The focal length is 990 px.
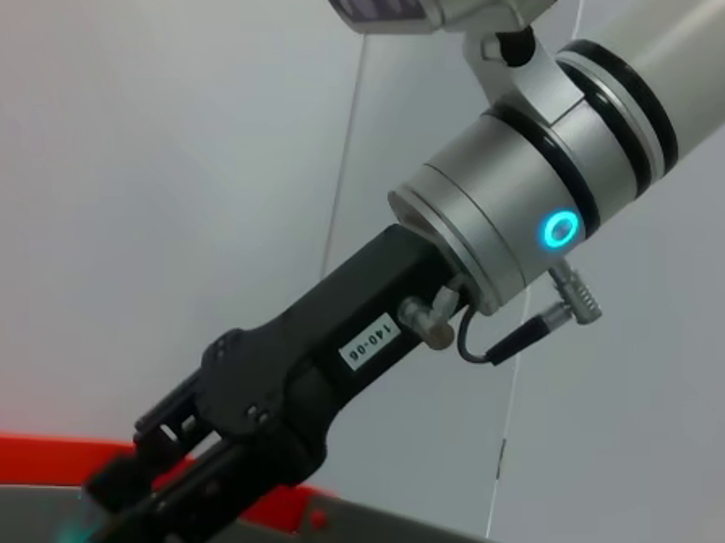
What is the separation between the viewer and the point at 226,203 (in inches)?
23.74

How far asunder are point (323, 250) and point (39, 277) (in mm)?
242

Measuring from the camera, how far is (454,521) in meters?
0.93

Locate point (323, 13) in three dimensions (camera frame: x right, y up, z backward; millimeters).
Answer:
(-26, 171, -666)

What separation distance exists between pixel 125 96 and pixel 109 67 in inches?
0.69

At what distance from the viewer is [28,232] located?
486mm

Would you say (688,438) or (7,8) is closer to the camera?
(7,8)

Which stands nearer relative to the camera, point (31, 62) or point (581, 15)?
point (31, 62)

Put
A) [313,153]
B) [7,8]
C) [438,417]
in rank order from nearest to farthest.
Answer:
[7,8] < [313,153] < [438,417]

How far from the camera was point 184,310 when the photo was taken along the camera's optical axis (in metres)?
0.58

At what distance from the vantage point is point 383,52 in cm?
73.1

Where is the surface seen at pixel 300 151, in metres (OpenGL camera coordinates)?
(-0.041, 0.080, -0.660)

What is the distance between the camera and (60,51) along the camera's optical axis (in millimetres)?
494

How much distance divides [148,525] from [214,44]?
0.32 meters

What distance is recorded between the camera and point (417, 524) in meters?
0.43

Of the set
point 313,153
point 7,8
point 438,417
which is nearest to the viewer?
point 7,8

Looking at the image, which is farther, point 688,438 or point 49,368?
point 688,438

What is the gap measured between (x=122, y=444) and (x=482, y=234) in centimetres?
24.7

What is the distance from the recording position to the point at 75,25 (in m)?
0.50

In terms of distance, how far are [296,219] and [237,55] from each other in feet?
0.39

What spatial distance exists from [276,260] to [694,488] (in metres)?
0.49

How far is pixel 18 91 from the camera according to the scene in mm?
476

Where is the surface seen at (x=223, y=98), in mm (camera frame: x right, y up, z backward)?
(-83, 103, -593)
